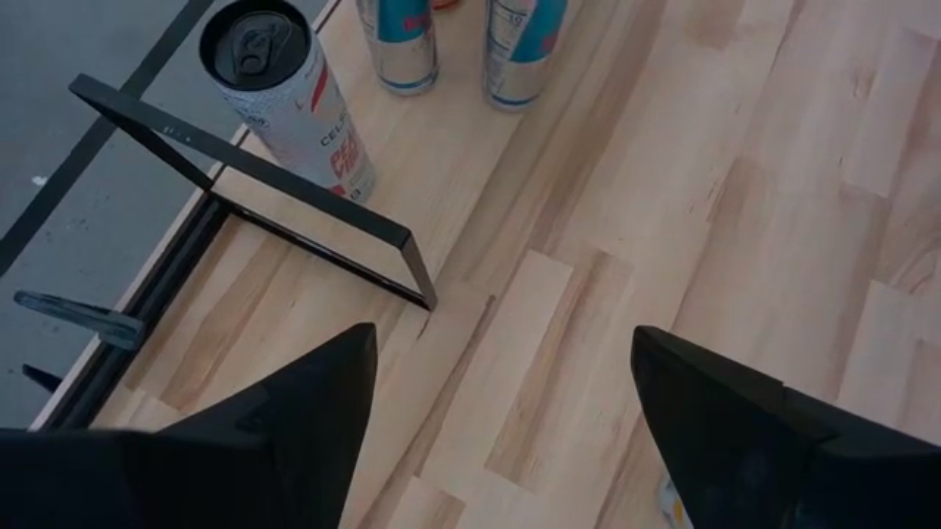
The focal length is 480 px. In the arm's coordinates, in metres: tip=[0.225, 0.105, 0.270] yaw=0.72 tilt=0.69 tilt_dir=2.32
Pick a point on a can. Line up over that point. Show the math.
Can: at (262, 58)
Going straight down, the gripper lands at: (497, 412)
Error right in the image ≈ -0.115 m
Error up in the image ≈ 0.153 m
Image right, in the arm's axes = (cos(yaw), sin(yaw)) = (cos(0.72), sin(0.72)) = (0.752, 0.659)
Image up, in the arm's axes = (-sin(yaw), cos(yaw)) = (-0.659, 0.752)
Move = error right * image right + error up * image up = -0.115 * (0.752, 0.659) + 0.153 * (-0.659, 0.752) = (-0.187, 0.039) m
New position = tip + move = (0.225, 0.105) + (-0.187, 0.039) = (0.038, 0.144) m
Length of the move = sqrt((-0.187)^2 + 0.039^2) = 0.191 m
Already lined up (within 0.02 m)? 0.191 >= 0.02, so no
